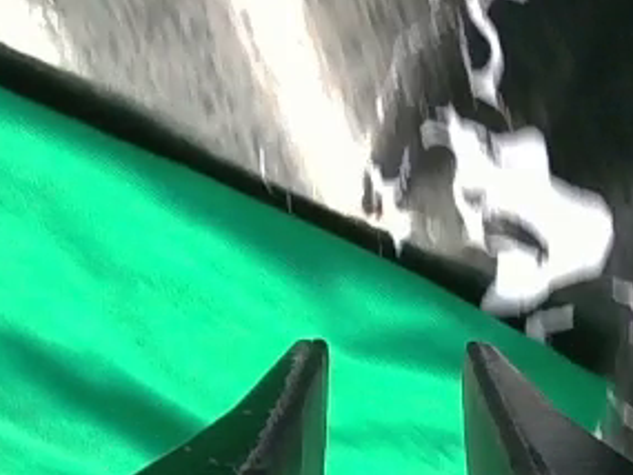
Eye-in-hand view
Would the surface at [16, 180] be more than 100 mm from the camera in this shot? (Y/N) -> Y
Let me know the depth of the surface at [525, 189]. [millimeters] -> 148 mm.
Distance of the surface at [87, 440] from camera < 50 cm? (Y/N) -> Y
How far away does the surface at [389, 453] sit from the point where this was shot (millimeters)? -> I'd say 199 mm.
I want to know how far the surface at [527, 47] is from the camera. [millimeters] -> The surface at [527, 47] sits about 133 mm away.
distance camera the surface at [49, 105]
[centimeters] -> Estimated at 16.3 cm.
